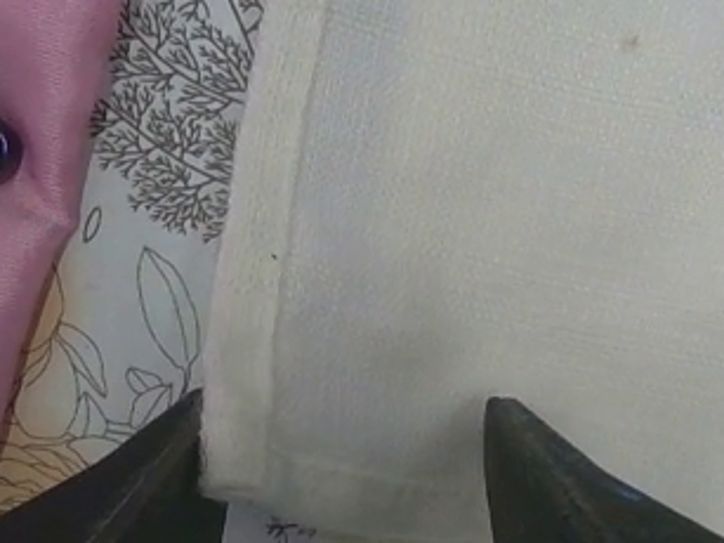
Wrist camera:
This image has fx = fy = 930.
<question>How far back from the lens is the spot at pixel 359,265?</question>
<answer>around 145 mm</answer>
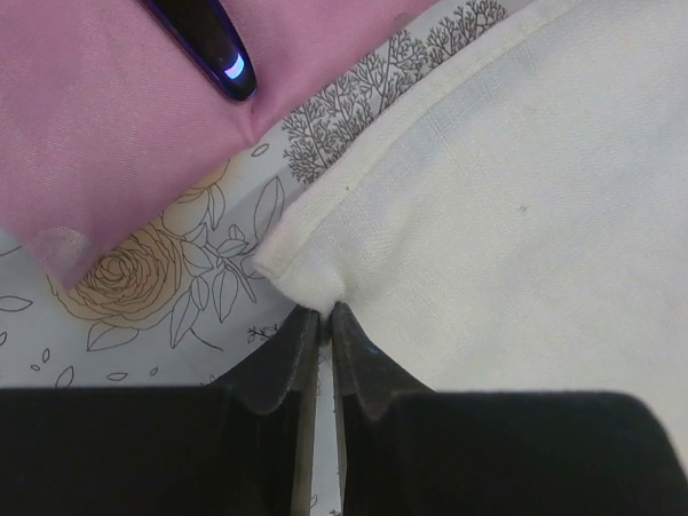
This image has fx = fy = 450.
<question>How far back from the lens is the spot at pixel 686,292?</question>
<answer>around 188 mm</answer>
